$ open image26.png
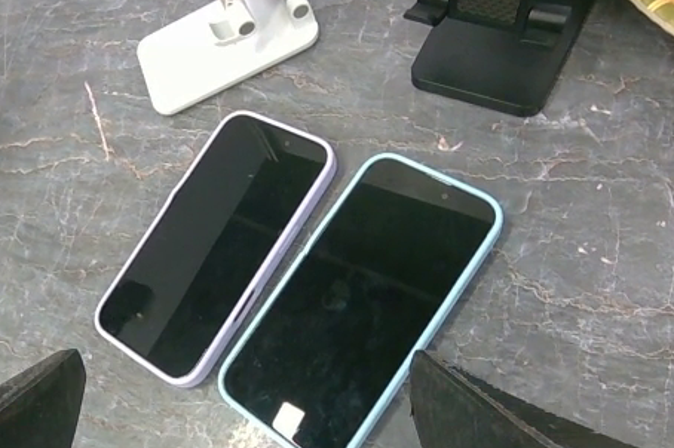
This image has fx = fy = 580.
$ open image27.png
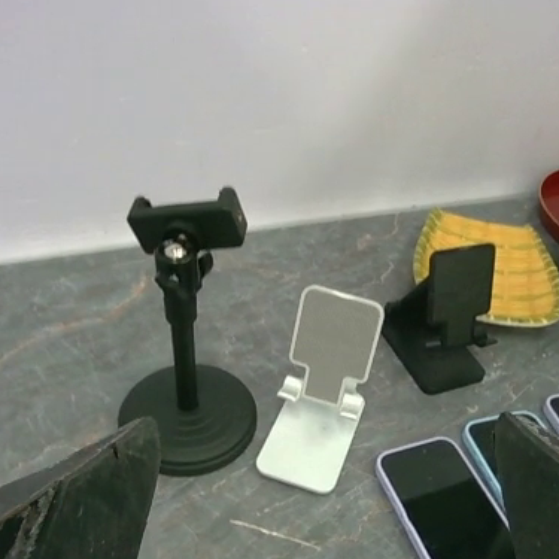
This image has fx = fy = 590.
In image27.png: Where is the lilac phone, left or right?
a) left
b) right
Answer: b) right
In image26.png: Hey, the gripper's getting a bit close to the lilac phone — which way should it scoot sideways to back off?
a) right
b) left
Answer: a) right
